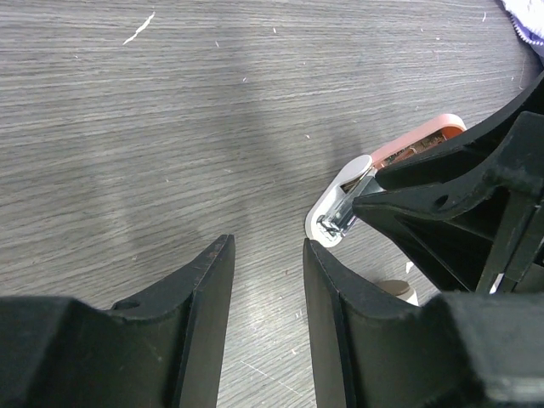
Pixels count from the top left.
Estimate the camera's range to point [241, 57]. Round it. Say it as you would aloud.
Eight inches.
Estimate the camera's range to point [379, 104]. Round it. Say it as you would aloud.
Ten inches.
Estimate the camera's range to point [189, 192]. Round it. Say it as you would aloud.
Seven inches.
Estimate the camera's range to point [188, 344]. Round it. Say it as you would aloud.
Three inches.
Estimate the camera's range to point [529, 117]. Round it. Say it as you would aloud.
Three inches.
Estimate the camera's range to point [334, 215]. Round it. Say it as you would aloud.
Eight inches.
